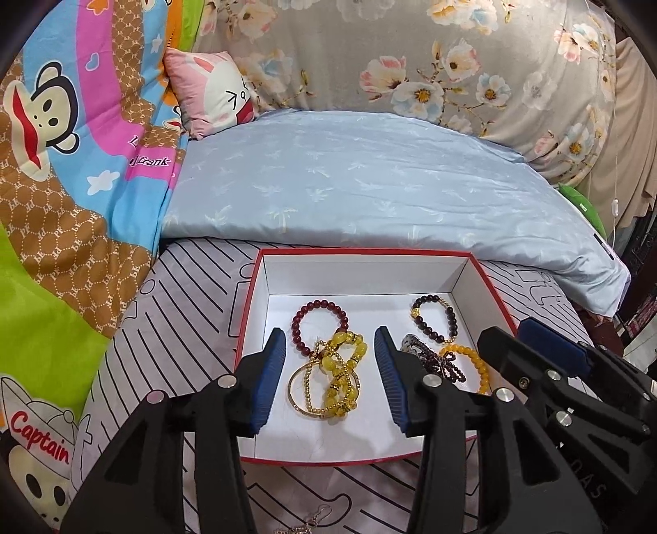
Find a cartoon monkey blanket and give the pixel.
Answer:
(62, 164)

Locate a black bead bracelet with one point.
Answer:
(450, 316)

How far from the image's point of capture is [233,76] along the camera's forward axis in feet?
2.173

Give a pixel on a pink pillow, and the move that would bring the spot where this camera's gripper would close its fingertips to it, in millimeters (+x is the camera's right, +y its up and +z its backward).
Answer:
[214,90], offset (-359, 586, -458)

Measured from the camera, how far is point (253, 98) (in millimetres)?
816

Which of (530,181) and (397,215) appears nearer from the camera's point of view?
(397,215)

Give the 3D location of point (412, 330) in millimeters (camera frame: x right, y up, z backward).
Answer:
(86, -65, -247)

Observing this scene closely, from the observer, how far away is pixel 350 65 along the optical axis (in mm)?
729

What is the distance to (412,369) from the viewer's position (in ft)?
0.274

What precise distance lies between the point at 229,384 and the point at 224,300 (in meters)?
0.203

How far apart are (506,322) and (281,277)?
0.226 metres

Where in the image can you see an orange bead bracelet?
(478, 362)

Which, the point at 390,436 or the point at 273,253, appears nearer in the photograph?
the point at 390,436

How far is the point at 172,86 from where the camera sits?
1.707 ft

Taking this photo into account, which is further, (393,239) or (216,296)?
(393,239)

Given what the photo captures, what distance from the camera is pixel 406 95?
810 millimetres

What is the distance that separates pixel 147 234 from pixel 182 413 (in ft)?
1.075

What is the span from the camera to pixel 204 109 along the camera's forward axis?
1.952ft

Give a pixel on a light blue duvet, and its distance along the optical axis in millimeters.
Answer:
(370, 193), 393 millimeters

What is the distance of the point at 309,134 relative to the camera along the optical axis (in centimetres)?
65.8

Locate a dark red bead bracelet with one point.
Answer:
[318,304]

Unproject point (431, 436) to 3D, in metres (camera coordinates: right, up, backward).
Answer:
(0.028, -0.046, -0.053)

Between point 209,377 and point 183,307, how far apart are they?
9.4 centimetres
